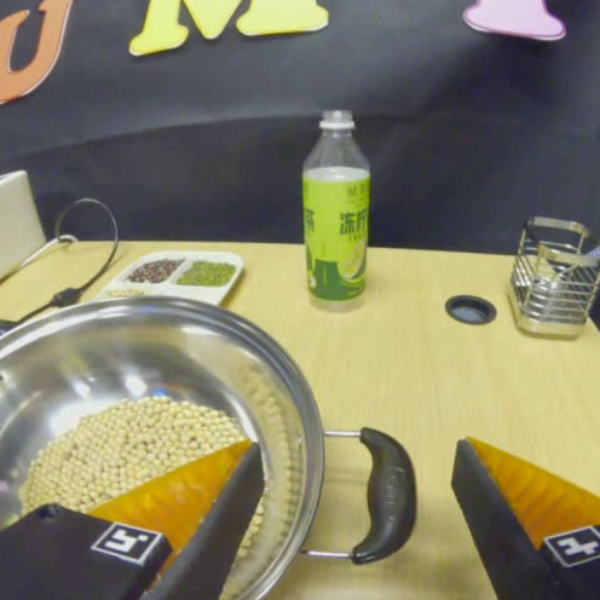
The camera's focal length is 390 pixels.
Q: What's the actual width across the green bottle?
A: 2.4 inches
